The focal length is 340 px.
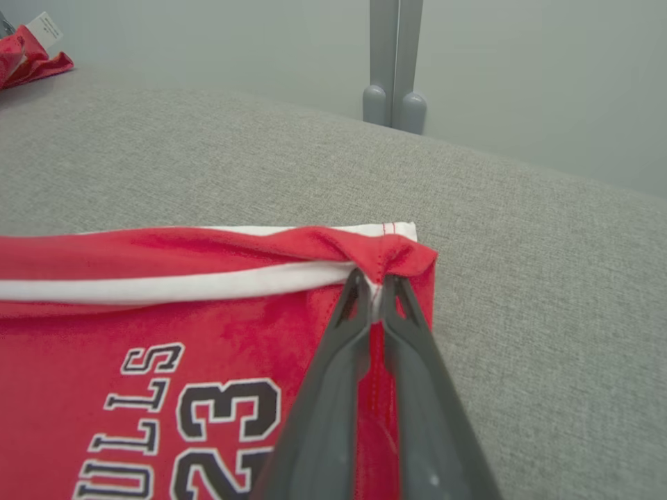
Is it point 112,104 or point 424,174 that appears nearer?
point 424,174

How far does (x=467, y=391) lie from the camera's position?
0.433ft

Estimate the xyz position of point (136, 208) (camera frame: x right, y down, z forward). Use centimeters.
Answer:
(-11.3, -2.4, 20.7)

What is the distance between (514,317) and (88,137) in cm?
30.5

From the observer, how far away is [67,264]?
0.453ft

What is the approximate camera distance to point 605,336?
0.142 metres

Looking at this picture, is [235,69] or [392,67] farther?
[235,69]

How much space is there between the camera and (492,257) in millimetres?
173

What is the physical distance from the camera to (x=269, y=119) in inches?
10.65

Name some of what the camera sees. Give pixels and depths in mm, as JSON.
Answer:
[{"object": "shorts", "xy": [128, 319], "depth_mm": 137}, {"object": "metal post", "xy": [388, 62], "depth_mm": 502}]

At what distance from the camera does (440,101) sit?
1.658 feet

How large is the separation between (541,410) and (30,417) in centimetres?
18.3

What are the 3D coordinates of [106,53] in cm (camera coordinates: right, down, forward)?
(-50.0, -43.4, 78.0)

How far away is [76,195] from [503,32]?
18.57 inches

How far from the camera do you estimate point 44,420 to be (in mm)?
118

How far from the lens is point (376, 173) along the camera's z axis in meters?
0.221

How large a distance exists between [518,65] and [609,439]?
453 mm

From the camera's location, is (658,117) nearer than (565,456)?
No
